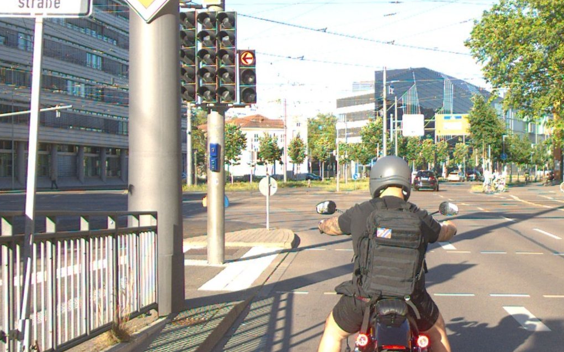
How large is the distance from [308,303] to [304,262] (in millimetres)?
4377

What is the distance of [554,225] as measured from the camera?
79.2 ft

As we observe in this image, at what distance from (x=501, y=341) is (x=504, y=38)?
192ft

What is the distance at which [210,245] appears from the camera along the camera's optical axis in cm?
1721

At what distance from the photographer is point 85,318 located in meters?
6.07

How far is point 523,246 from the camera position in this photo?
58.6 feet

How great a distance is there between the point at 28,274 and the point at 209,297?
3.39 metres

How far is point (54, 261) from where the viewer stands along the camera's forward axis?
14502mm

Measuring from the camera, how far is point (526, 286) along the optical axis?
37.9 feet

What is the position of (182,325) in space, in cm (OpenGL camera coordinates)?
(-89, -128, -817)

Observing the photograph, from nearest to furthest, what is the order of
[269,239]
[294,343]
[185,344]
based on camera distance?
[185,344]
[294,343]
[269,239]

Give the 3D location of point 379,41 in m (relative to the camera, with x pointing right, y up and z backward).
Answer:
(3.22, 4.23, -29.12)

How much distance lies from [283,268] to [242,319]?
4.56 meters

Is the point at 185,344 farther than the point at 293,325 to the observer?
No

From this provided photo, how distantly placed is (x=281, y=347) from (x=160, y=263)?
151 centimetres

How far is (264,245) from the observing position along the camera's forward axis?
678 inches

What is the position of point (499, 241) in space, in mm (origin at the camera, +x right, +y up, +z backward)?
(4732, -1355, -19098)

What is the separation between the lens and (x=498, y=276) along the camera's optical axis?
1269cm

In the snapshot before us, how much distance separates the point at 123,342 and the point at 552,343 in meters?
3.70

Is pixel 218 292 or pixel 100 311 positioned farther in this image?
pixel 218 292

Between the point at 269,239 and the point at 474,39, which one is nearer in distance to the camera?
the point at 269,239

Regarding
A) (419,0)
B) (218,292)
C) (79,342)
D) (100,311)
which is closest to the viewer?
(79,342)

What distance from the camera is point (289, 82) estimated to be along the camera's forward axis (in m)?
45.7
